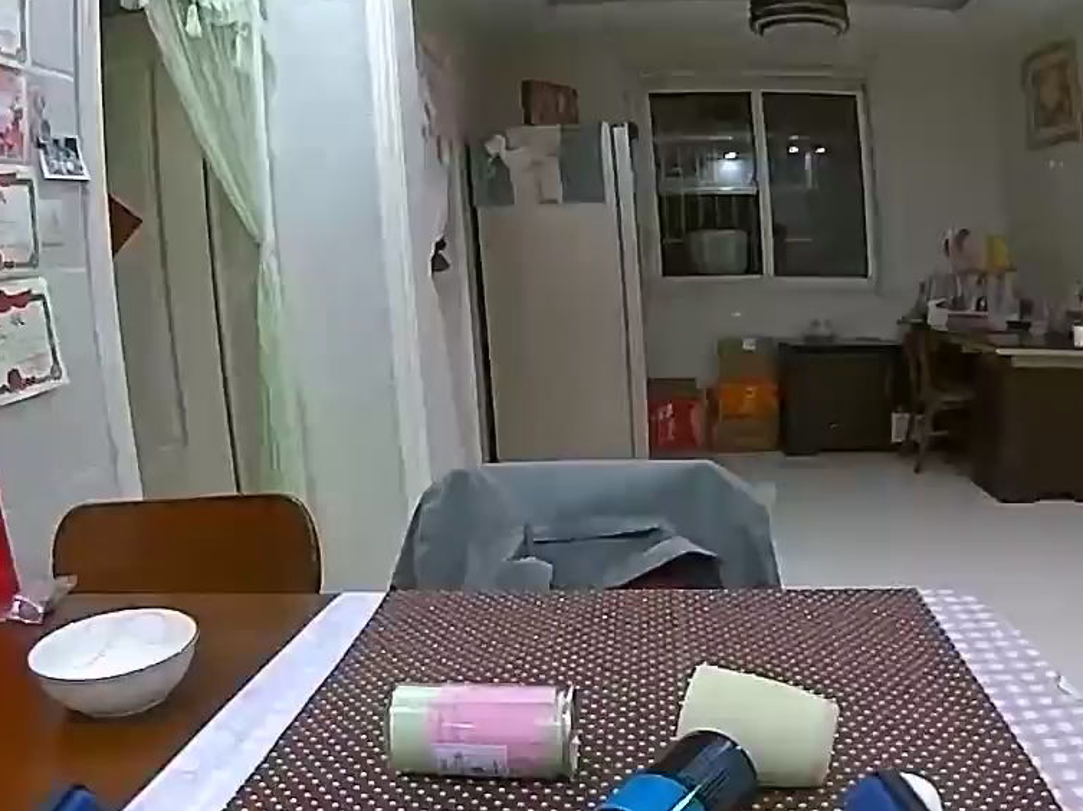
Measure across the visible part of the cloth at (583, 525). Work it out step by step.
True span ≈ 49.5 cm
Opposite edges: (411, 528), (769, 523)
Span in the image = √((769 − 411)² + (528 − 523)²) = 358 px
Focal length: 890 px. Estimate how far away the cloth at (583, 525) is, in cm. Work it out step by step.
Distance from the camera = focal length × true span ÷ span in the image = 890 × 49.5 ÷ 358 = 123.1 cm
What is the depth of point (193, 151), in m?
2.34
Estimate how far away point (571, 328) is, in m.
3.98
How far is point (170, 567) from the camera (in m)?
1.21
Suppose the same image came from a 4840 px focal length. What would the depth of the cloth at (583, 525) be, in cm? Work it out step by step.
Distance from the camera = focal length × true span ÷ span in the image = 4840 × 49.5 ÷ 358 = 669.2 cm
